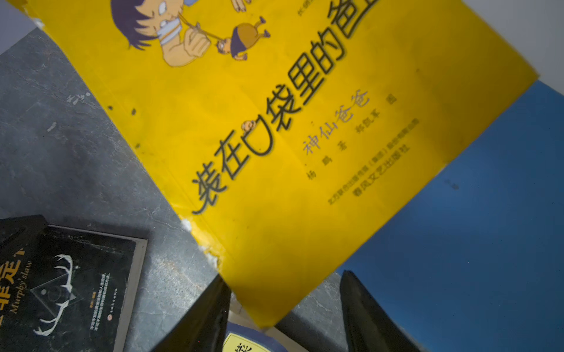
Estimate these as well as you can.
[request] To approach the black book @ (71, 272) from its side facing toward the gripper, should you come in from the right or left, in the camera's view?
[reply] Right.
[request] Suppose the black book @ (71, 272) and a cup placed at the exact middle of the image trade positions. Which way does the cup travel, left or right?
[reply] Left.
[request] Suppose one were moved onto the camera's line of sight to the other, both keeping their distances. Which of the black book @ (71, 272) or the yellow cartoon book @ (290, 113) would do the blocking?
[reply] The yellow cartoon book.
[request] If a background remover erased everything farther away than the nearer of the yellow cartoon book @ (290, 113) and the black book @ (71, 272), would the yellow cartoon book @ (290, 113) be erased?
[reply] No.
